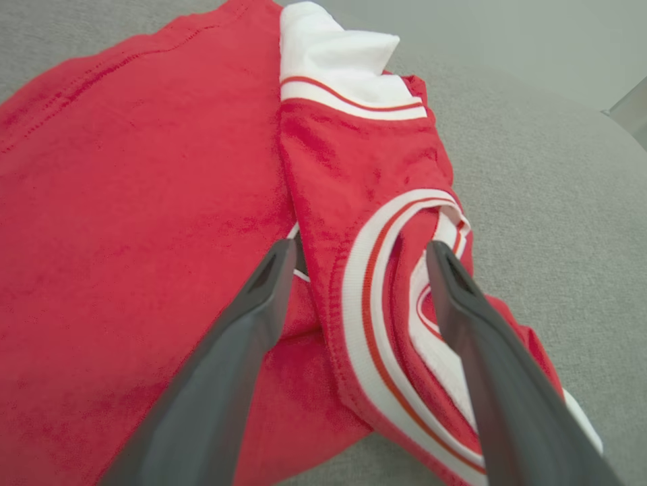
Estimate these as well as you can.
[request] What's the as-the-crow-flies distance from the red garment at (x=89, y=236) to the striped collar at (x=385, y=283)?
[reply] around 128 mm
[request] Does the red garment at (x=89, y=236) lie beyond 300 mm of the camera? Return a boolean.
[reply] false
[request] Determine whether the striped collar at (x=385, y=283) is positioned at a distance of less than 100 mm from the camera. Return a boolean.
[reply] false
[request] From the camera's viewpoint, is the surface at (x=286, y=154) closer in than the surface at (x=77, y=357)? Return a boolean.
[reply] false
